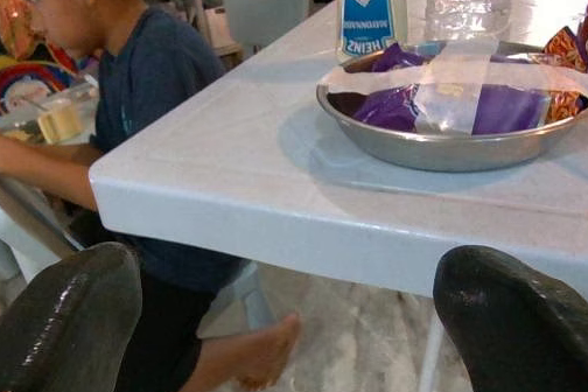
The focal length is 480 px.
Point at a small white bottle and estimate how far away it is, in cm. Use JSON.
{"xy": [372, 19], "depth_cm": 38.5}
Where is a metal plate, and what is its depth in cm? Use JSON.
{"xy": [435, 153], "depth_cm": 25.7}
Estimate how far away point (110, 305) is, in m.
0.083
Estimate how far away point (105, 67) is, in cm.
83.0
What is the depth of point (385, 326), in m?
1.137
